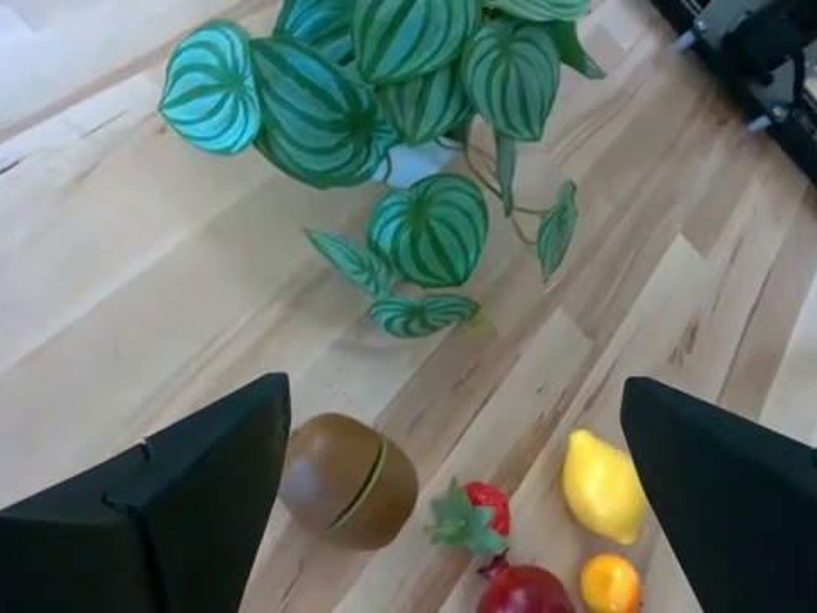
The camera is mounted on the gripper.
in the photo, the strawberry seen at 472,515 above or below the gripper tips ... below
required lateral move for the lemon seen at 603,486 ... right
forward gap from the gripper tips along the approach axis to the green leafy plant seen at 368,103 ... 153 mm
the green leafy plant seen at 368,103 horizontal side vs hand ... left
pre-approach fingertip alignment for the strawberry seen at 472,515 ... right: 23 mm; down: 129 mm
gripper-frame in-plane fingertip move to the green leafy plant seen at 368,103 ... left: 26 mm; up: 59 mm
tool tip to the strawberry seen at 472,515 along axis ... 122 mm
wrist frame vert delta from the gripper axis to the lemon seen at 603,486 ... down: 134 mm
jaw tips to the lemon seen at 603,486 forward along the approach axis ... 150 mm
